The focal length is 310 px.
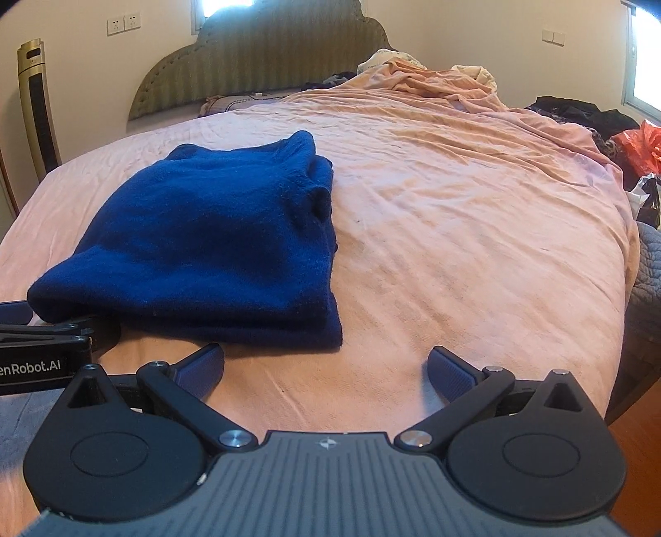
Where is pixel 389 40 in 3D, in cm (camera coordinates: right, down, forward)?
(46.5, -178.1, 178.2)

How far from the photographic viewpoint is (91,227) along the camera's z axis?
193mm

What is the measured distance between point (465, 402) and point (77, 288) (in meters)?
0.194

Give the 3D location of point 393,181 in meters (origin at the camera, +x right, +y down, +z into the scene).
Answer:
(0.068, -0.100, 0.306)

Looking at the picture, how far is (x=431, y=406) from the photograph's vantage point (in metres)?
0.121

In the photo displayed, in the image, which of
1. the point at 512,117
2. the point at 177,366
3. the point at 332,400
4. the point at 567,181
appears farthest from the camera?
the point at 512,117

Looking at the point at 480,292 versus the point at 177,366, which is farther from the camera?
the point at 480,292

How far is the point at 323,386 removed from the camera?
0.129 meters

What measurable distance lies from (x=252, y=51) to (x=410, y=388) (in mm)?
1772

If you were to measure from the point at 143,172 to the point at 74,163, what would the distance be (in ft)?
1.524

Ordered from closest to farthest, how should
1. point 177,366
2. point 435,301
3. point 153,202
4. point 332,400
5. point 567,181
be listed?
point 177,366 < point 332,400 < point 435,301 < point 153,202 < point 567,181

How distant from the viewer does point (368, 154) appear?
382 millimetres

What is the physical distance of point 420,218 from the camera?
0.804 ft

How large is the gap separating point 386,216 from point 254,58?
1623mm

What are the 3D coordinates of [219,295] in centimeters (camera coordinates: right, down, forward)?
(-5.3, 0.9, 14.5)

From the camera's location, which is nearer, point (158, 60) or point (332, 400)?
point (332, 400)

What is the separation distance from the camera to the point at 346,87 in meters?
0.925

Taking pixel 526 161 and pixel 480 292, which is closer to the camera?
pixel 480 292

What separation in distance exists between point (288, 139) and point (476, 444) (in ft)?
1.094

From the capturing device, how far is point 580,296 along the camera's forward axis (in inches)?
6.65

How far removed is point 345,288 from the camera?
0.180 metres

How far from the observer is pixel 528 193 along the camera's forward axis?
311 millimetres

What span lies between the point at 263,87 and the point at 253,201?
1.646 m
